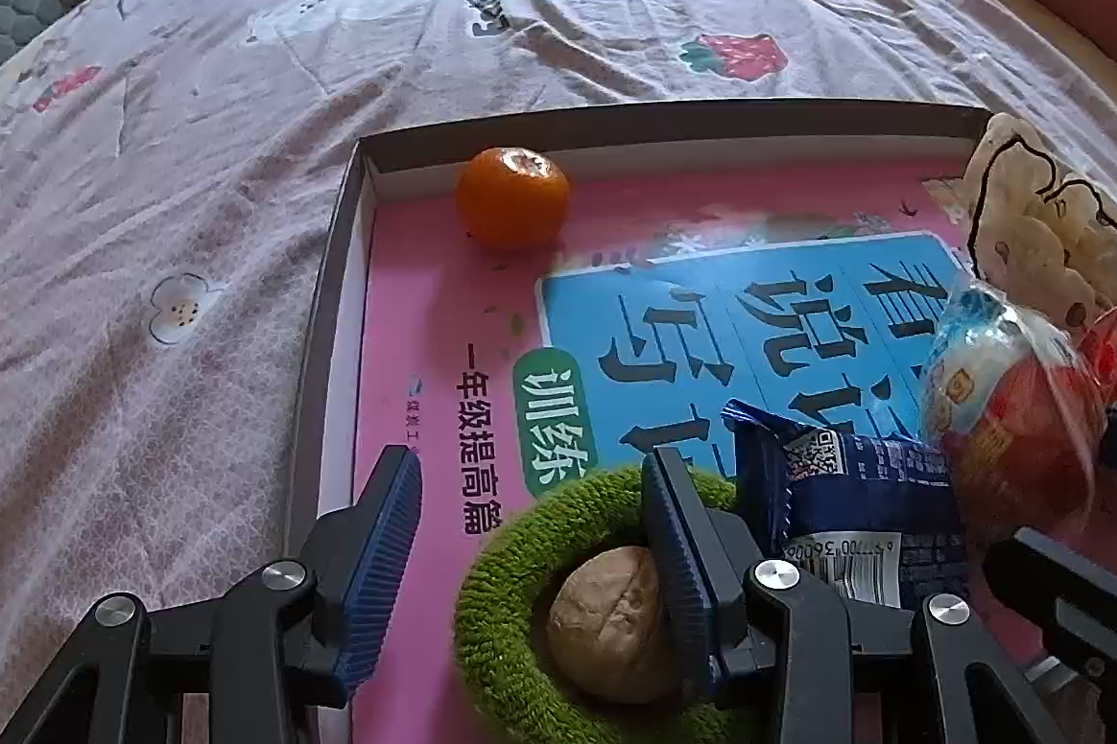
Question: Do you see a flowered bedsheet anywhere?
Answer: Yes.

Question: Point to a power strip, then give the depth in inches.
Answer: The camera can't see the power strip from here.

Question: Find a tangerine. Give the pixel, then the depth in inches.
Answer: column 511, row 197, 8 inches

Question: What depth does the camera see the shallow tray at column 330, row 322 at? Reply in plain English.
Answer: Its depth is about 6 inches.

